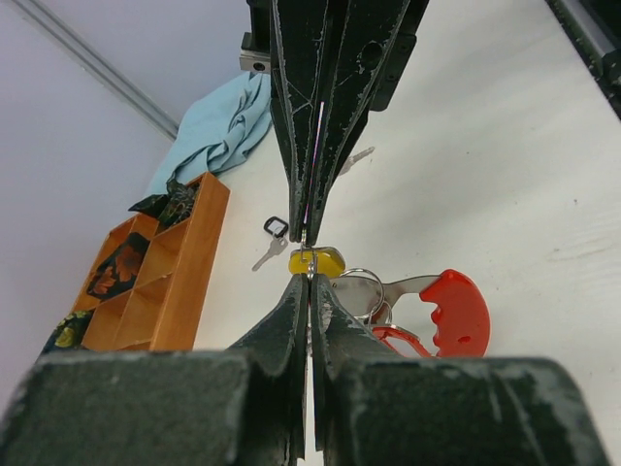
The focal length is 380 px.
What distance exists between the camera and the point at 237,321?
1.321 feet

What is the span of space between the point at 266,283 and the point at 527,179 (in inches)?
10.43

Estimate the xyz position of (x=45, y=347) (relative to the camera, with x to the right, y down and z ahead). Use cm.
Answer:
(-36.5, 15.4, 50.3)

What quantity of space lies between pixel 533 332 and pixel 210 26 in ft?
2.348

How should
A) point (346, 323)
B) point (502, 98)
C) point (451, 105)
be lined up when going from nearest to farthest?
point (346, 323) < point (502, 98) < point (451, 105)

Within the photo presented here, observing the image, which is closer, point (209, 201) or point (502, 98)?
point (502, 98)

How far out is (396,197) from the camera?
0.365m

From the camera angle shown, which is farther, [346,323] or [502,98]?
[502,98]

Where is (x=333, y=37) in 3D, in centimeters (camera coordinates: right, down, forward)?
(0.6, -6.8, 13.2)

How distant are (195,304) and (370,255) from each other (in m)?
0.226

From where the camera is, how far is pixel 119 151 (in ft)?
2.453

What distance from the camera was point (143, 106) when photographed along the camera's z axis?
0.815 metres

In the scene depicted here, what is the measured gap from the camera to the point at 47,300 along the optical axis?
56.6 cm

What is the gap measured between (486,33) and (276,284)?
0.366 metres

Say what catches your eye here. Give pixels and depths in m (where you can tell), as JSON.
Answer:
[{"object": "keyring", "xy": [360, 288]}, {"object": "red-capped key", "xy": [455, 310], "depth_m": 0.180}, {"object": "yellow-capped key", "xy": [322, 261]}]

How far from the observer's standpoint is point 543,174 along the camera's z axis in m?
0.287

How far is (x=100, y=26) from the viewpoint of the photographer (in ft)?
2.307

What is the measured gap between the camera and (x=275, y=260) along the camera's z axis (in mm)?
422
